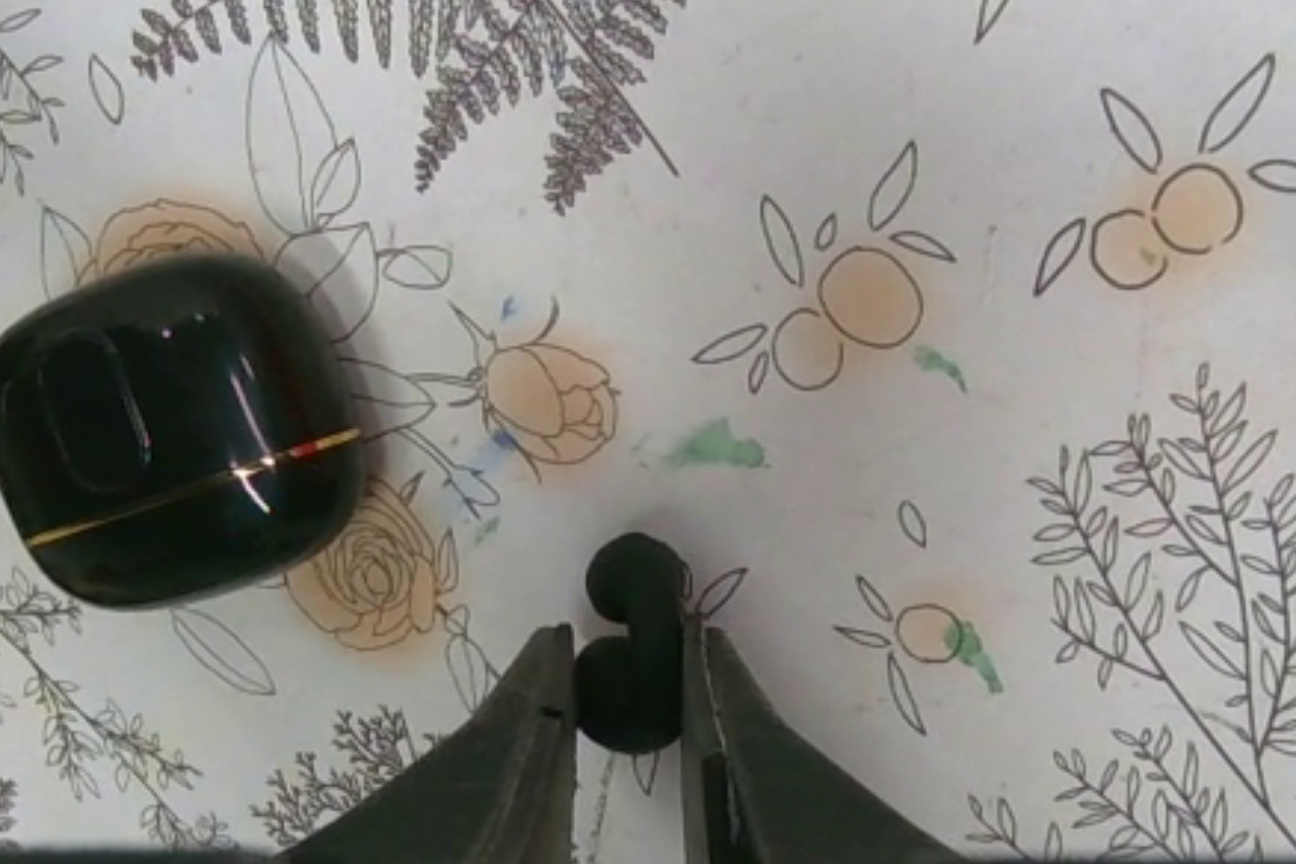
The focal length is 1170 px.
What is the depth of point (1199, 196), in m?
0.127
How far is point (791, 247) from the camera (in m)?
0.141
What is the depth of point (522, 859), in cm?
7.8
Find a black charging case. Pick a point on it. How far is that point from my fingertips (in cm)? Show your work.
Where the fingertips would meet: pixel (632, 654), depth: about 14.9 cm
Black charging case: pixel (164, 415), depth: about 14.6 cm
Forward = object depth - fingertip depth = 14.6 - 14.9 = -0.3 cm
Right of the fingertips: about -5.9 cm
Down from the fingertips: about -3.0 cm
Distance = sqrt(forward^2 + right^2 + down^2) = sqrt((-0.3)^2 + (-5.9)^2 + (-3.0)^2) = 6.6 cm
